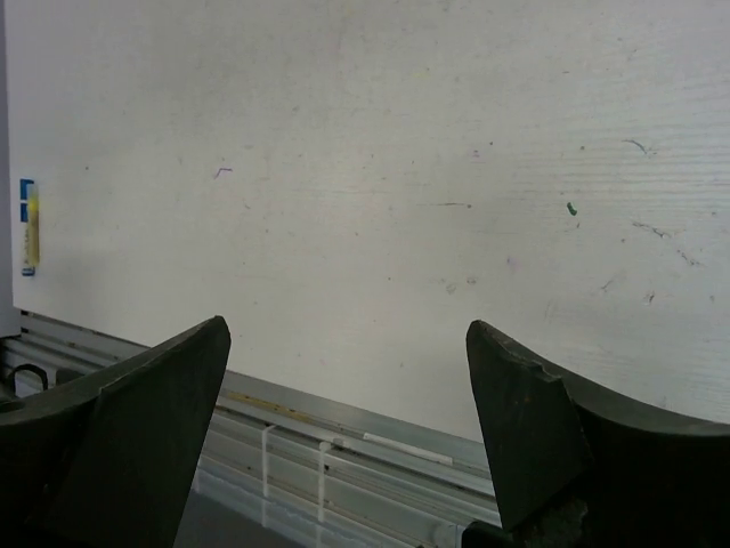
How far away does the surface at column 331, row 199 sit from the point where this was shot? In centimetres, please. approximately 35.2 cm
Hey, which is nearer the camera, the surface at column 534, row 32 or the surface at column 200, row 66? the surface at column 534, row 32
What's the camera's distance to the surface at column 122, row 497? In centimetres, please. approximately 8.6 cm
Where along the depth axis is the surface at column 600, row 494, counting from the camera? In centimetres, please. approximately 6.7 cm
